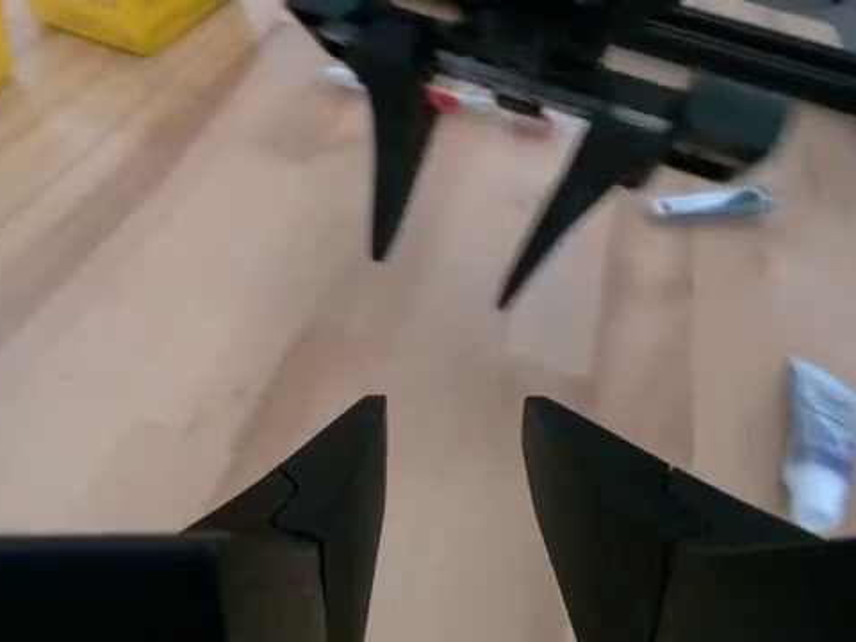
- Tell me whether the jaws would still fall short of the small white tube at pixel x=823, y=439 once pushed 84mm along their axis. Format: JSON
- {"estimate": true}
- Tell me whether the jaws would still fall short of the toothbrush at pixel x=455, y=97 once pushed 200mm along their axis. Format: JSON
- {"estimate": true}
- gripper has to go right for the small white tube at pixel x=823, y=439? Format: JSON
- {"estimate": true}
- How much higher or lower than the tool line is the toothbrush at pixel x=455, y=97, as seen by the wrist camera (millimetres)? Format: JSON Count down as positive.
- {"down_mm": -68}
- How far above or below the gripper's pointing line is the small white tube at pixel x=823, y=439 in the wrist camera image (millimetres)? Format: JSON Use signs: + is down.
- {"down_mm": 74}
